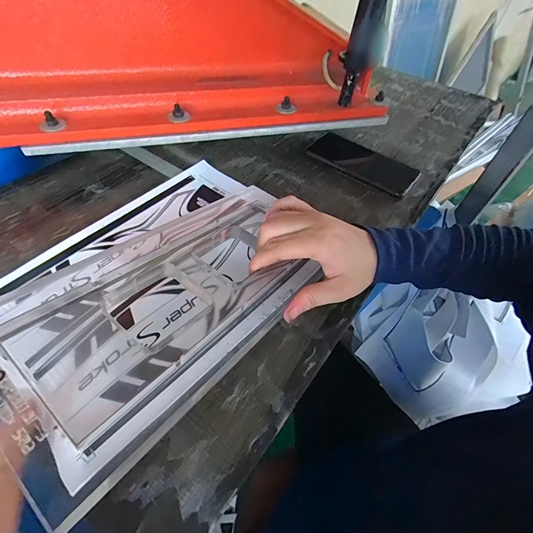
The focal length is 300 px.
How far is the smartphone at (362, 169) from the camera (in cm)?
45.1
